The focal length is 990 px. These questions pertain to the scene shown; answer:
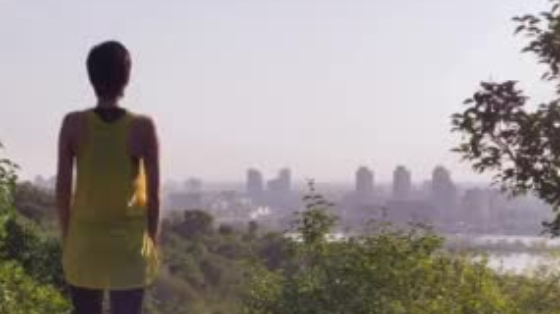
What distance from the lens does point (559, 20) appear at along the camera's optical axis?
8335 mm

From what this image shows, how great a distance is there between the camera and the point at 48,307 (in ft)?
74.7

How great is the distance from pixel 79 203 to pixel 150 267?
0.59 meters

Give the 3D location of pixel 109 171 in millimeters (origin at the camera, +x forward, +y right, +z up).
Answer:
(5941, -1024, -90)

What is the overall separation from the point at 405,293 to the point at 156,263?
14.2 metres

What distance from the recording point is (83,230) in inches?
236

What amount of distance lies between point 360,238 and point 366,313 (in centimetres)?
181

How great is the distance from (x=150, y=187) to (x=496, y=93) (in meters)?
3.35

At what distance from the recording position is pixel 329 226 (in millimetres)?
21322

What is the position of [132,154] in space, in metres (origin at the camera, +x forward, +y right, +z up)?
(5.97, -0.89, 0.02)

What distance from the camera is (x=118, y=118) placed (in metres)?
5.97

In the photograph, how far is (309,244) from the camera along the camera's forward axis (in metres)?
20.9

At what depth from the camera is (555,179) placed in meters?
8.05

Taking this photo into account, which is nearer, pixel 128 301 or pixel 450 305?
pixel 128 301

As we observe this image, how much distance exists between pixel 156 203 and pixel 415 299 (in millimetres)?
14354

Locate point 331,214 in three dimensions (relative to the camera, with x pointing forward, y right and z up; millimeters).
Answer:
(21590, 1111, -1267)

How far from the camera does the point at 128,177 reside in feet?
19.6

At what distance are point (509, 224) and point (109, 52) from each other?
1031 inches

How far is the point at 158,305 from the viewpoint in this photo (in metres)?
63.1
